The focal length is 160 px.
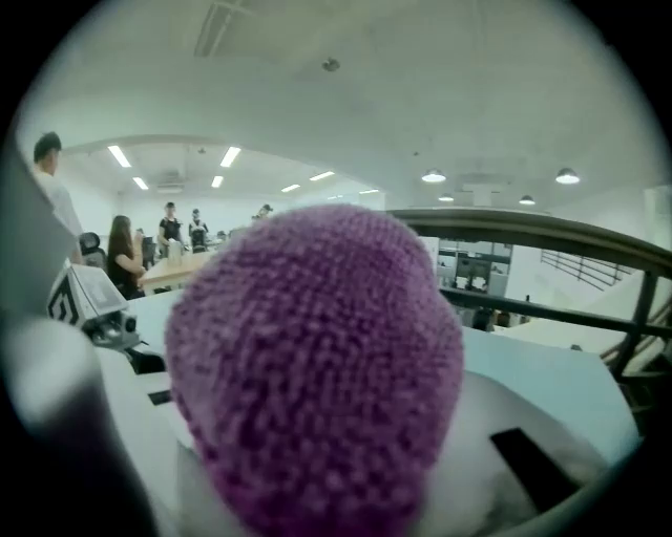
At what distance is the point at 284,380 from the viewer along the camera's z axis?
49 millimetres

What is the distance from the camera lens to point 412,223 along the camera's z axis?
1.428 ft

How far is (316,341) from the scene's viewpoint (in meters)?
0.055

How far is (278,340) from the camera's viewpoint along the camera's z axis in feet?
0.171

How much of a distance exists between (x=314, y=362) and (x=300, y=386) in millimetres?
11

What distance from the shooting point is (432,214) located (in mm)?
393

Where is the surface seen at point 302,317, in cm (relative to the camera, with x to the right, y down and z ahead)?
(-1.2, 2.0, 5.7)

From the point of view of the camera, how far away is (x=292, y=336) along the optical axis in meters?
0.054

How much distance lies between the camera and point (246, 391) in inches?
1.75

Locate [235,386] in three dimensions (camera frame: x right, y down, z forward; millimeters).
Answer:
(-37, 45, 44)

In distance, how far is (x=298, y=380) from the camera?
5.0cm

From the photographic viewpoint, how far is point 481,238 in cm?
32.6

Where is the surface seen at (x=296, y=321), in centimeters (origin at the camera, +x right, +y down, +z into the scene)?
(-1.5, 2.1, 5.6)
